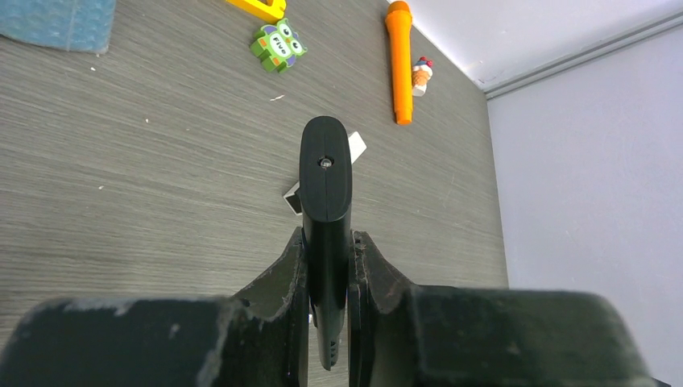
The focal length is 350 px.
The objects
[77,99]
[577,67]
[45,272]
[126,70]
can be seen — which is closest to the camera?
[45,272]

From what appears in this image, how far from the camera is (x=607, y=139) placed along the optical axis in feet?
2.555

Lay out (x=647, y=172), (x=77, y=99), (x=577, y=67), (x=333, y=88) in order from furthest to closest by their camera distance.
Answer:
(x=577, y=67) > (x=647, y=172) > (x=333, y=88) > (x=77, y=99)

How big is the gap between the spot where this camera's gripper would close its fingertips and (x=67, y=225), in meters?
0.228

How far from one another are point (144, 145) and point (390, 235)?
352 mm

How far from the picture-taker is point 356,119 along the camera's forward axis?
20.94 inches

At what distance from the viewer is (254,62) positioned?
1.360 feet

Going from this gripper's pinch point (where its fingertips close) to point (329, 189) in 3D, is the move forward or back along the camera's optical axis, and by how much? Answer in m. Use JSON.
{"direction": "back", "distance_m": 0.055}

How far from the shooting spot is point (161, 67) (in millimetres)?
332

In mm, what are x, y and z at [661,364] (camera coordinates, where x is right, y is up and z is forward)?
(587, -313, 634)

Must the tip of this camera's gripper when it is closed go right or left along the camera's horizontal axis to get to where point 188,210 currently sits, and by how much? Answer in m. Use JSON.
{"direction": "left", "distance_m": 0.139}

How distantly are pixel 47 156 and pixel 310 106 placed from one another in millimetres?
289

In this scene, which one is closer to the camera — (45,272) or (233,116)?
(45,272)

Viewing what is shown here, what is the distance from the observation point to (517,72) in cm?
92.9

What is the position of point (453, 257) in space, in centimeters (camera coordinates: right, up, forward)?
(21.0, -11.9, 65.5)

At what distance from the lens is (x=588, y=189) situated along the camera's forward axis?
780 mm

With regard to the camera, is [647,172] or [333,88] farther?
[647,172]

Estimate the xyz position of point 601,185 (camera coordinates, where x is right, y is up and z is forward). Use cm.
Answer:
(57.7, 2.1, 76.5)

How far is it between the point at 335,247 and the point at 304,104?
15.19 inches

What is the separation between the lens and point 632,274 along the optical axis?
2.268 ft

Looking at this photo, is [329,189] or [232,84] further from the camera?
[232,84]

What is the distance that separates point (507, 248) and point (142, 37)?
33.53 inches

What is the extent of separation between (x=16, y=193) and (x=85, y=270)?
0.070 metres

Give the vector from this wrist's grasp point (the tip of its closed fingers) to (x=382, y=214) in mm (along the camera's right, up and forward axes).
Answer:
(66, -12, 380)

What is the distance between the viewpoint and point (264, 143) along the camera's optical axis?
400 mm

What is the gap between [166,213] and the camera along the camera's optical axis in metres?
0.308

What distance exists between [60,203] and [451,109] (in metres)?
0.732
